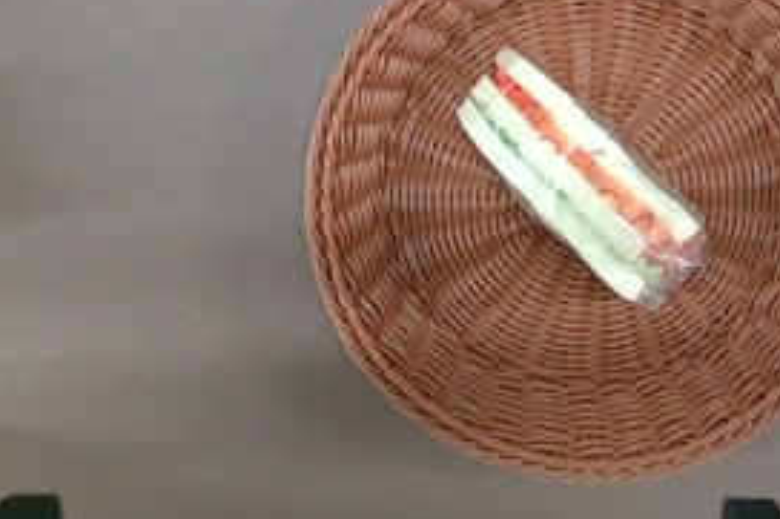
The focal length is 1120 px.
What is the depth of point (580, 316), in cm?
61.0
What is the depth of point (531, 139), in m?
0.537
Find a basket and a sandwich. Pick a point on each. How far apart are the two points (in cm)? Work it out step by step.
Basket: pixel (391, 288), depth ≈ 59.8 cm
Sandwich: pixel (577, 179), depth ≈ 51.6 cm
Difference in the image plane ≈ 11.1 cm
Depth difference = 59.8 - 51.6 = 8.2 cm
Total distance = sqrt(difference in the image plane^2 + depth difference^2) = sqrt(11.1^2 + 8.2^2) = 13.8 cm
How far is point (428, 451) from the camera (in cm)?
63.7
